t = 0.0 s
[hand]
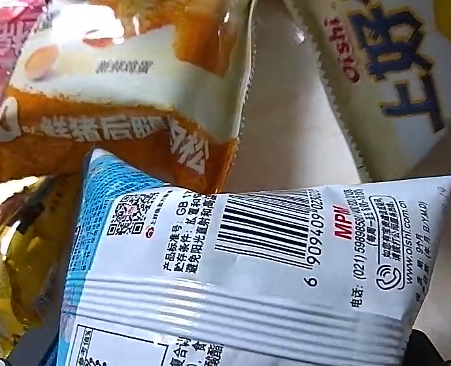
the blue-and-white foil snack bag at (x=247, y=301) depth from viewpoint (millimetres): 70
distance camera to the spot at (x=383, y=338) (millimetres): 68
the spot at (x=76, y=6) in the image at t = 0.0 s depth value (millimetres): 145
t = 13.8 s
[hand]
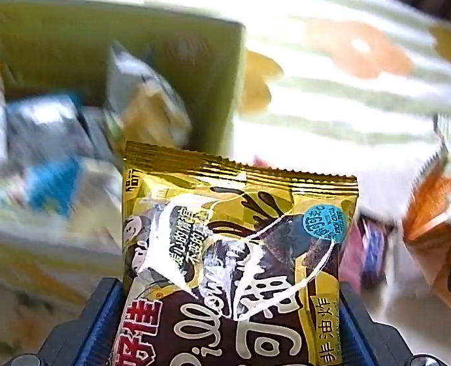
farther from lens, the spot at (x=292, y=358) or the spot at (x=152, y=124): spot at (x=152, y=124)
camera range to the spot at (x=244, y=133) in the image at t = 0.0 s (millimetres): 164
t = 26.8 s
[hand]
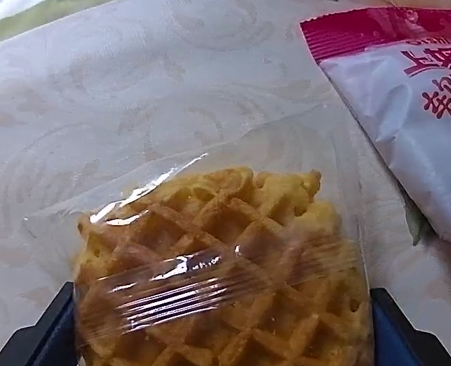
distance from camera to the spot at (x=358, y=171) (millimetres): 142
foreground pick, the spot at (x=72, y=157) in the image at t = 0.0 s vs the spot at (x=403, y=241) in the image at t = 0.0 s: spot at (x=403, y=241) in the image at t = 0.0 s
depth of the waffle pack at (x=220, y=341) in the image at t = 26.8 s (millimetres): 93
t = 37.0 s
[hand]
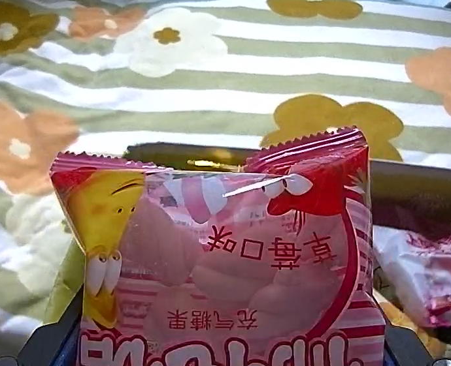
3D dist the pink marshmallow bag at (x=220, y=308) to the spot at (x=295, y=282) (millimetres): 17
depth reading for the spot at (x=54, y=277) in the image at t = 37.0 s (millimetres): 556
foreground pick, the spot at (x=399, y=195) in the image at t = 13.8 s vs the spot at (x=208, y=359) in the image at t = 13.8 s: spot at (x=208, y=359) in the image at t = 13.8 s
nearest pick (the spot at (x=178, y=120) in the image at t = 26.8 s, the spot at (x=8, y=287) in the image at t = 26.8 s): spot at (x=8, y=287) in the image at t = 26.8 s
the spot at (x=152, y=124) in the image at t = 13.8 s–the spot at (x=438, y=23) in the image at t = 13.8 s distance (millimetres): 1213
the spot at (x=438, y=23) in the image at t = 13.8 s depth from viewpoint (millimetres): 1125
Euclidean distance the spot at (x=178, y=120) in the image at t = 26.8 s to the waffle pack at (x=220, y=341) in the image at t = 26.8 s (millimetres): 87
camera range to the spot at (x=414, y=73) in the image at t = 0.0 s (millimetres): 97
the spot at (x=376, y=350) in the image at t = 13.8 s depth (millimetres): 80
